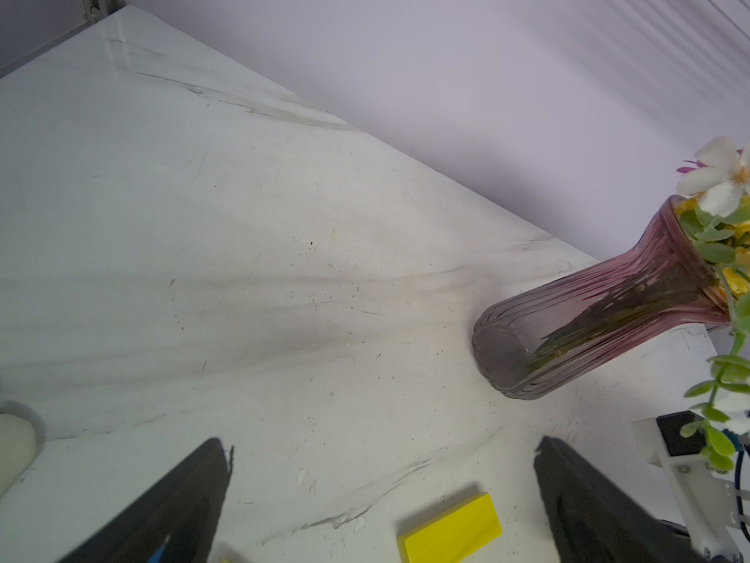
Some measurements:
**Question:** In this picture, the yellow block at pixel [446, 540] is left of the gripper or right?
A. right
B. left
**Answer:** A

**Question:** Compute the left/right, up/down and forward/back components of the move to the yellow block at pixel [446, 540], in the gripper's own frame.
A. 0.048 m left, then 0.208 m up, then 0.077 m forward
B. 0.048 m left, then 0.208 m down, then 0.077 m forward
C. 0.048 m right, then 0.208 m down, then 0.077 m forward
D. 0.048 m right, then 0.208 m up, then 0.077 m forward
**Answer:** C

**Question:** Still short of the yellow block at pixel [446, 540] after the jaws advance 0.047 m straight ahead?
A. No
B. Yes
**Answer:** B

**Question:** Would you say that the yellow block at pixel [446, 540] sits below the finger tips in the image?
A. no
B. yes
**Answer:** B

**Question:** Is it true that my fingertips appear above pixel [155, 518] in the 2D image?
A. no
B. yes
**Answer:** B

